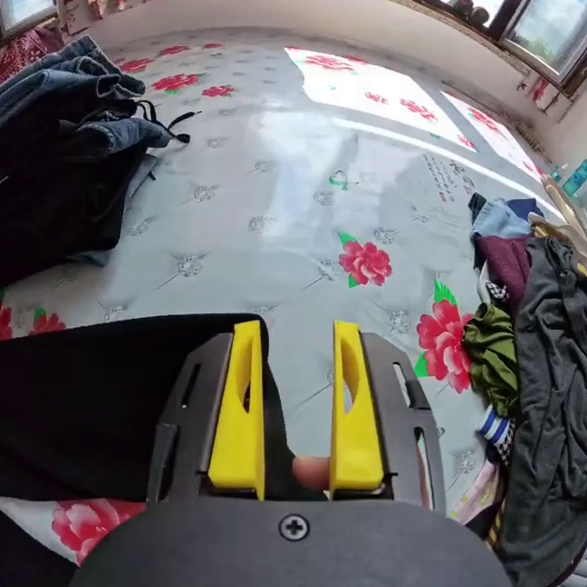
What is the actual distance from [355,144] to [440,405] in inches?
19.98

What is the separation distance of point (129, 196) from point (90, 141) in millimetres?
128

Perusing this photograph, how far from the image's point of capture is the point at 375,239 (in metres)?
0.381

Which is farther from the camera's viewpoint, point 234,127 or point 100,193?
point 234,127

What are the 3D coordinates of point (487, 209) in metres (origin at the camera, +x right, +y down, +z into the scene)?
(0.413, -0.192, 0.445)

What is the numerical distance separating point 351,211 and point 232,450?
0.397 metres

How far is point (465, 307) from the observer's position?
1.178 ft

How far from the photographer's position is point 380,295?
0.340 metres

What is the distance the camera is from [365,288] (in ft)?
1.119

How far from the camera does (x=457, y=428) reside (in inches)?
10.83

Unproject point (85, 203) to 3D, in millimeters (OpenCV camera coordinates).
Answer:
(-244, -118, 235)

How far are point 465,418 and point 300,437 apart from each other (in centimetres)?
23.9

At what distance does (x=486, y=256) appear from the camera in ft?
1.280

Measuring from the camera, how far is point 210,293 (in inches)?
12.04

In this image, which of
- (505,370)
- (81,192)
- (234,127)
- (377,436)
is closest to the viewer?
(377,436)

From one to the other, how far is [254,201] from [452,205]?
403 millimetres

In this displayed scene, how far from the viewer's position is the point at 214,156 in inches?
16.35

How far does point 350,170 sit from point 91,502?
64.3 centimetres

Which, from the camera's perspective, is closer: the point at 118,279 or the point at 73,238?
the point at 73,238

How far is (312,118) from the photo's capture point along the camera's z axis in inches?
20.27

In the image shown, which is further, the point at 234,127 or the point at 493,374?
the point at 234,127

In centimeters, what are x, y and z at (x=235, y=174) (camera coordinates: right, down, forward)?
(-9.3, -20.1, 40.0)

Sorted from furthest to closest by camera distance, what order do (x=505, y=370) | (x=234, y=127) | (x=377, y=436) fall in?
(x=234, y=127)
(x=505, y=370)
(x=377, y=436)
